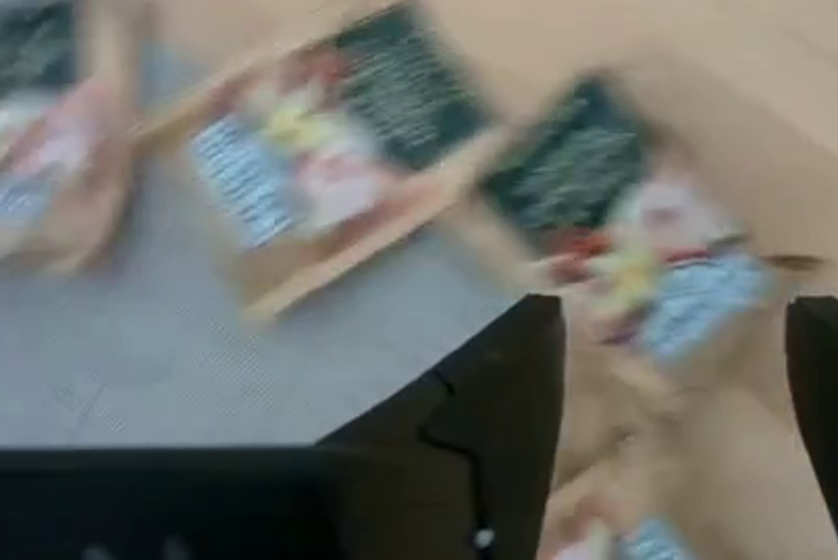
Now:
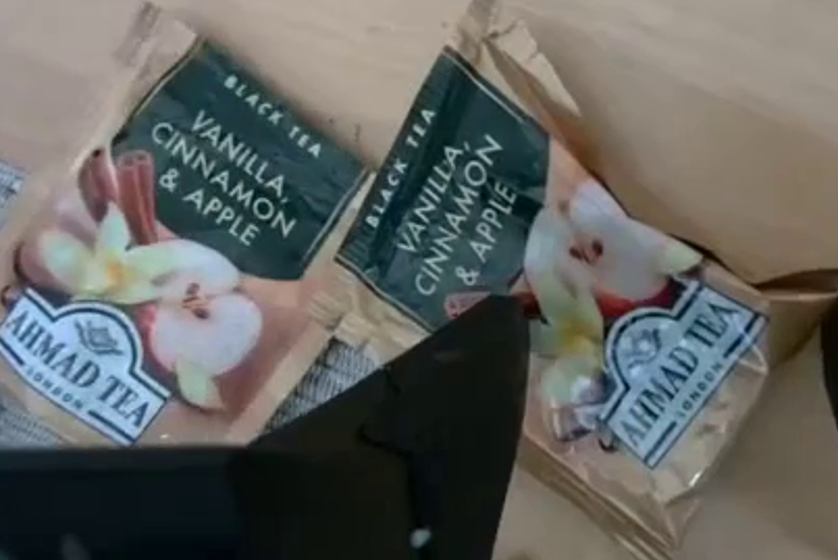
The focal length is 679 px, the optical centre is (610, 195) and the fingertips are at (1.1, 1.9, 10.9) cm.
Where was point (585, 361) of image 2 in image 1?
[638, 290]
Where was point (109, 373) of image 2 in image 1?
[257, 194]
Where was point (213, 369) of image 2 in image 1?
[337, 212]
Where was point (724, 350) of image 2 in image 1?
[735, 296]
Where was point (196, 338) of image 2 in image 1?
[332, 189]
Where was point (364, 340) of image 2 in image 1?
[465, 227]
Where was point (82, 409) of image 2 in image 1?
[227, 213]
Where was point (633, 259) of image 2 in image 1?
[692, 227]
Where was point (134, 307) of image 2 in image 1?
[292, 155]
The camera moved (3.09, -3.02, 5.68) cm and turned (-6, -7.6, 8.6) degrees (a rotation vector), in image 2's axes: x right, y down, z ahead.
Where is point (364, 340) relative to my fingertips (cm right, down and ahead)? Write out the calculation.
Same point in image 1: (465, 227)
Lens distortion: small
Corrected for the turn = (465, 227) rotated by (6, 7.6, -8.6) degrees = (558, 170)
Disparity in x = 558 − 364 = 194 px
Pixels from centre = 558 − 610 = -52 px
Depth = (focal length × move right − pixels from centre × move ahead) / disparity = (679 × 3.09 − (-52) × 5.68) / 194 = (2098.11 − (-295.36)) / 194 = 2393.47 / 194 = 12.3 cm
Right of the camera = (x − centre x) × depth / focal length = (364 − 610) × 12.3 / 679 = -4.5 cm
Down from the camera = (y − centre y) × depth / focal length = (340 − 195) × 12.3 / 679 = 2.6 cm
From the fingertips = (right, down, depth) − fingertips = (-4.5, 2.6, 12.3) − (1.1, 1.9, 10.9) = (-5.6, 0.7, 1.4) cm
Is that point where the fingertips would close? no
